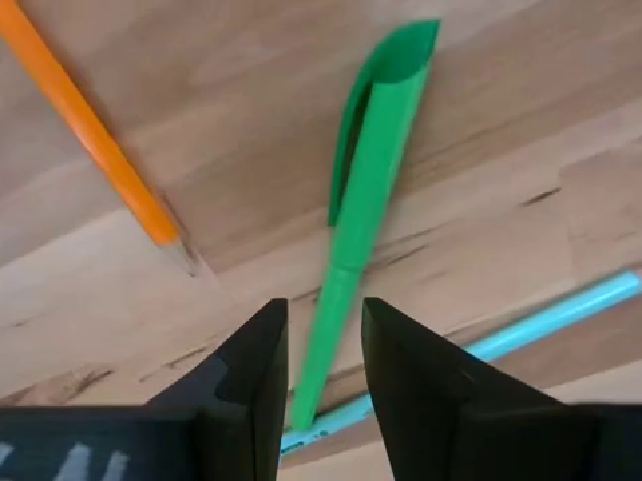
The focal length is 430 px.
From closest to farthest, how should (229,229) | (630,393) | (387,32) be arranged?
(387,32)
(229,229)
(630,393)

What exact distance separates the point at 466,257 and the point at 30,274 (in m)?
0.14

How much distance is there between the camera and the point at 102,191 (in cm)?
11.9

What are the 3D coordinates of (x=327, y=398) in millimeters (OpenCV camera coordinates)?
(2, 61, 166)

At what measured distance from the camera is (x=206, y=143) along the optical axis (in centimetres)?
11.4

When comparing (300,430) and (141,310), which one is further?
(300,430)

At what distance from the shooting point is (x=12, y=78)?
101mm

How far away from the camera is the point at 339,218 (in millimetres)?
122

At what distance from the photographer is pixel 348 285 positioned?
13.0cm

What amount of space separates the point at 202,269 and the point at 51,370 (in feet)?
0.25

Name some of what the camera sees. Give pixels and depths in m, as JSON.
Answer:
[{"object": "orange pencil", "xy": [82, 127], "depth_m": 0.104}, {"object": "light blue pencil", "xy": [549, 321], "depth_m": 0.148}, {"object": "green pen", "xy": [368, 201], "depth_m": 0.116}]

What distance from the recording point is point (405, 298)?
14.5 cm

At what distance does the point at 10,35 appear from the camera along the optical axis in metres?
0.09

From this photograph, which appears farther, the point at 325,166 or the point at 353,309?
the point at 353,309

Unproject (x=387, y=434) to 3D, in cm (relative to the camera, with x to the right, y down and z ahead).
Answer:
(1.3, 3.9, 8.8)

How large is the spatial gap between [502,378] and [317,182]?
72mm

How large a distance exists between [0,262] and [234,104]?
90 millimetres

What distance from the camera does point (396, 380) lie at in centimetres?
8.2
